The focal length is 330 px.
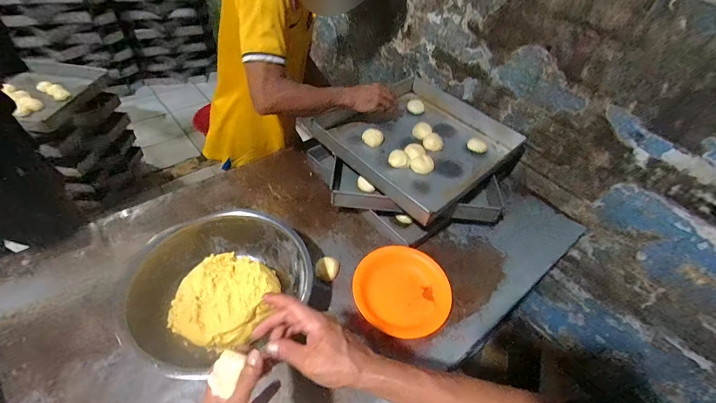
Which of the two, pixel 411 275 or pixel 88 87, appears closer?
pixel 411 275

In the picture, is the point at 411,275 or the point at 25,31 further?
the point at 25,31

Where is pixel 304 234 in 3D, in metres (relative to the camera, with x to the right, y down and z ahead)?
(-0.145, 0.089, 0.902)

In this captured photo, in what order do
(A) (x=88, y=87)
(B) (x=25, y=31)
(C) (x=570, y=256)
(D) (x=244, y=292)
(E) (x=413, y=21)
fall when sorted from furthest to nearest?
(B) (x=25, y=31) > (A) (x=88, y=87) > (E) (x=413, y=21) > (C) (x=570, y=256) > (D) (x=244, y=292)

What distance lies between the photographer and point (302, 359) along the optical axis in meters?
0.400

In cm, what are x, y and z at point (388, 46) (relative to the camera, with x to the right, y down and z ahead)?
(12.4, -63.0, 135.9)

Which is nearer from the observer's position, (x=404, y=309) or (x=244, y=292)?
(x=244, y=292)

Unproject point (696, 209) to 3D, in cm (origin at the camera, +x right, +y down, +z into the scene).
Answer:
(80.3, 1.8, 78.1)

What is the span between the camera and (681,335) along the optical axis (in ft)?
3.007

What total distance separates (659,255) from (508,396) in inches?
31.89

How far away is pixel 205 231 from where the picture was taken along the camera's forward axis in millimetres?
796

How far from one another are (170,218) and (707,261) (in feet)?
4.465

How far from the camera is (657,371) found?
1.012 metres

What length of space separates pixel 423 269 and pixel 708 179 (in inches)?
26.06

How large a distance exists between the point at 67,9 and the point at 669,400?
3.348 meters

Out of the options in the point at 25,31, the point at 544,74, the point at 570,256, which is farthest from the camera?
the point at 25,31

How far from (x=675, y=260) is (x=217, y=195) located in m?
1.246

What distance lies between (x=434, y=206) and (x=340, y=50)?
1.085 meters

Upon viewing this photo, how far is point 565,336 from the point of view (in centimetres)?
123.3

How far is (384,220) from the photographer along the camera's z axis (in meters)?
0.927

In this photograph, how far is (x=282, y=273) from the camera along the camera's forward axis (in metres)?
0.813

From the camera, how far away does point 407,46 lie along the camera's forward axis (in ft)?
4.169

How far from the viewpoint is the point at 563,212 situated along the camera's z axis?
3.426ft
